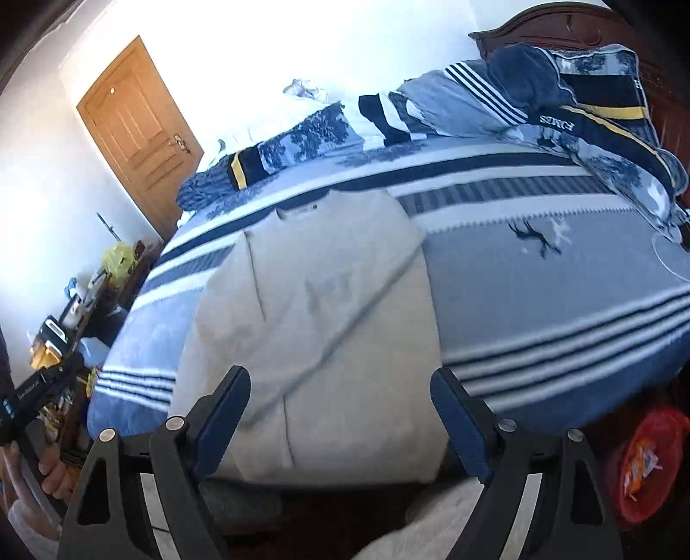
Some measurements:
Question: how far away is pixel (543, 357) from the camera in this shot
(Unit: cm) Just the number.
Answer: 25.3

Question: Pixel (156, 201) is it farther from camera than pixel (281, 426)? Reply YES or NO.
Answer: YES

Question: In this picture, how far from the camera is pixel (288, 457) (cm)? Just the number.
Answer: 28.3

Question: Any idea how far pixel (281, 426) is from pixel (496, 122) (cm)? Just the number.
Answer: 94.2

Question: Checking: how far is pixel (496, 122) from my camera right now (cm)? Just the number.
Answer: 58.5

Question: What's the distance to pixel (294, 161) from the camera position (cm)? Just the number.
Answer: 96.8

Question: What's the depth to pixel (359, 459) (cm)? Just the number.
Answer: 26.7

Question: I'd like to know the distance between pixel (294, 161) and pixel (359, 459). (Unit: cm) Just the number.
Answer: 104.1

